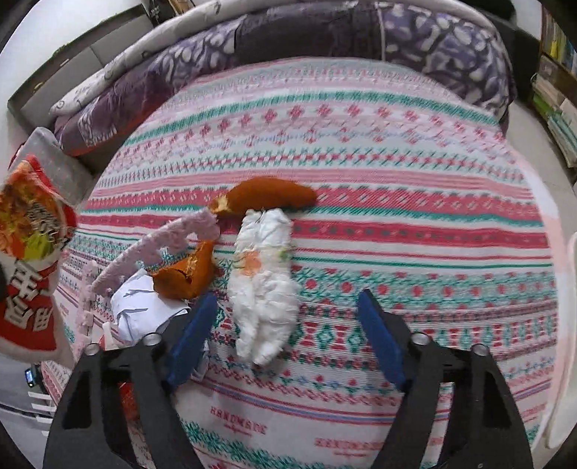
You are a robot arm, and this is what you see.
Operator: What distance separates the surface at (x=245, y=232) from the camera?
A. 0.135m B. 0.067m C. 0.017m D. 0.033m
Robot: A.
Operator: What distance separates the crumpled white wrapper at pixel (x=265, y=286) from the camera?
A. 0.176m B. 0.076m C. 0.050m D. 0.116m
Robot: D.
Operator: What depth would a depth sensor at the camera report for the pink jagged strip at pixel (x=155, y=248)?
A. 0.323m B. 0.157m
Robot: B.
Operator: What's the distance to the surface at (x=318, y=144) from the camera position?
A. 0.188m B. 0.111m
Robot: A.
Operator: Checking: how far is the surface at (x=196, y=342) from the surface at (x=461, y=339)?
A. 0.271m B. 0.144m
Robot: B.
